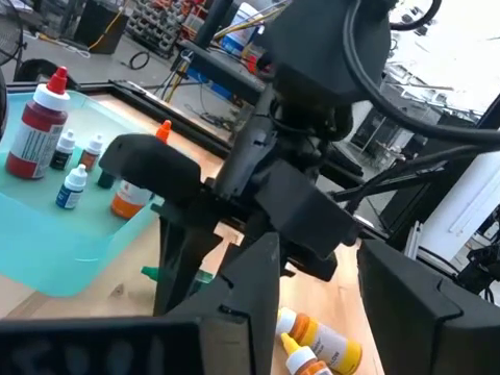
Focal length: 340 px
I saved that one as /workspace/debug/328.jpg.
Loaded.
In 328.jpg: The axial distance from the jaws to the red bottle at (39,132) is 24.4 cm.
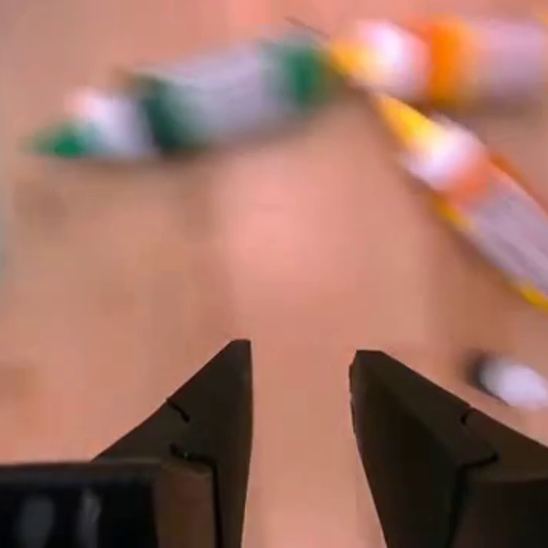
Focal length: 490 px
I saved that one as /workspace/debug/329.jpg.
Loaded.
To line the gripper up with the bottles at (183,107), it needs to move 4.1 cm left.
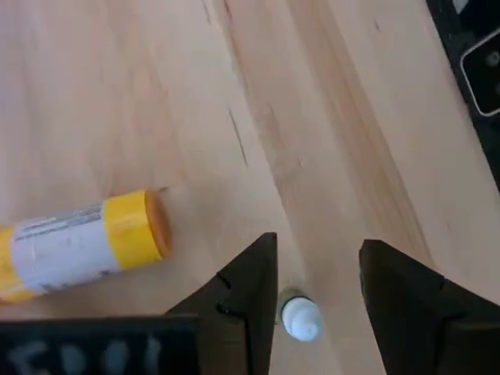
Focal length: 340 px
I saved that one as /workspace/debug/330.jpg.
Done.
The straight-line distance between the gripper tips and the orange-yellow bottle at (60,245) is 10.8 cm.
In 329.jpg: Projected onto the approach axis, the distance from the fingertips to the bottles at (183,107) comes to 10.0 cm.
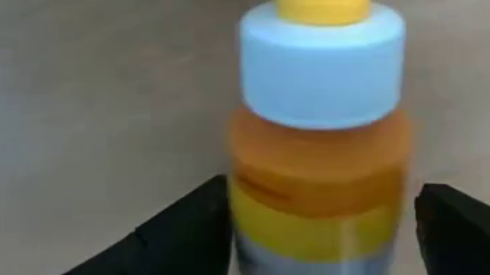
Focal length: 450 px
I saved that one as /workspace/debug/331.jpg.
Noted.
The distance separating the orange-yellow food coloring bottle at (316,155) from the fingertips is 3.4 cm.
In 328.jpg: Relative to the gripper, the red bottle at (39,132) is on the left.
